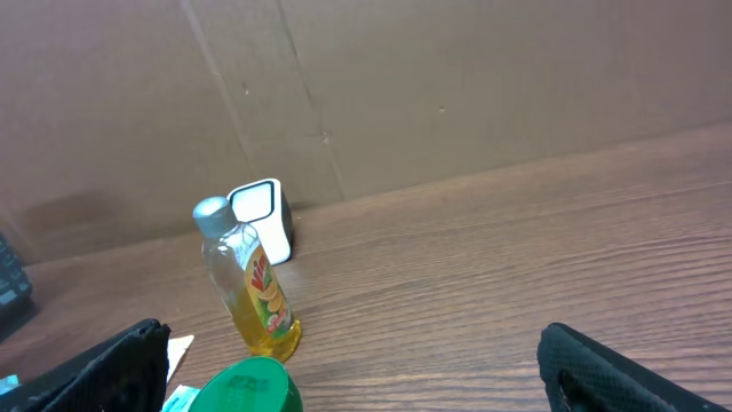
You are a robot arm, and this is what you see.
Operator: What distance is the bottle at (237, 264) from the camera at?
[A] 31mm [B] 314mm [C] 145mm [D] 67mm
Robot: [B]
Operator: the bottle at (237, 264), width
[A] 89mm [B] 49mm
Robot: [B]
Operator: Range to the green-lidded jar?
[A] 402mm [B] 72mm [C] 226mm [D] 127mm
Robot: [C]
